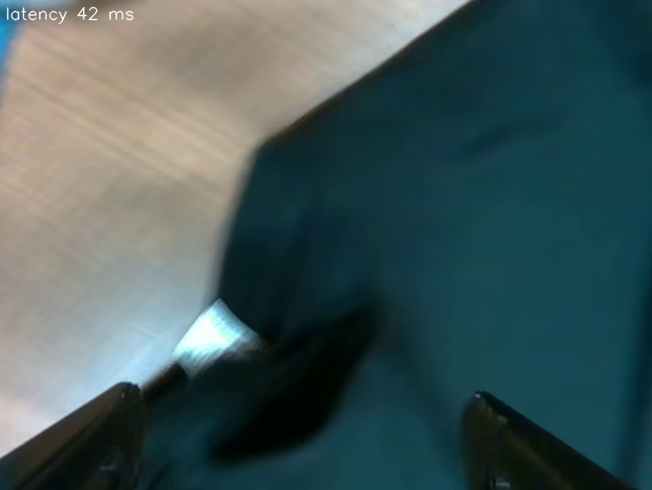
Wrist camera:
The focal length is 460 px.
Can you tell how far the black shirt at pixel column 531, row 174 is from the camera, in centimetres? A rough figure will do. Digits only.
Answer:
20
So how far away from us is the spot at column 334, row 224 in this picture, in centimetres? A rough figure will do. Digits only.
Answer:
20
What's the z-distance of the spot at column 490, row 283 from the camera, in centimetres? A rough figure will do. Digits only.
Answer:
21
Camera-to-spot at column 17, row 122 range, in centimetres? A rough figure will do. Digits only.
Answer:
19
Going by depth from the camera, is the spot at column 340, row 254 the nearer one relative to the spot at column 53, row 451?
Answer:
No.
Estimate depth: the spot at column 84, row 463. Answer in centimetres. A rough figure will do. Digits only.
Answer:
6
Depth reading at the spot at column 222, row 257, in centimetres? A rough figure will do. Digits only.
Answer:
20
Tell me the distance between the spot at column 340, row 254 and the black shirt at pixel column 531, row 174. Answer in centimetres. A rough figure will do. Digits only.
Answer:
9
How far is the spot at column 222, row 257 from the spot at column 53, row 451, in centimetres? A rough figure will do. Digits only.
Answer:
14
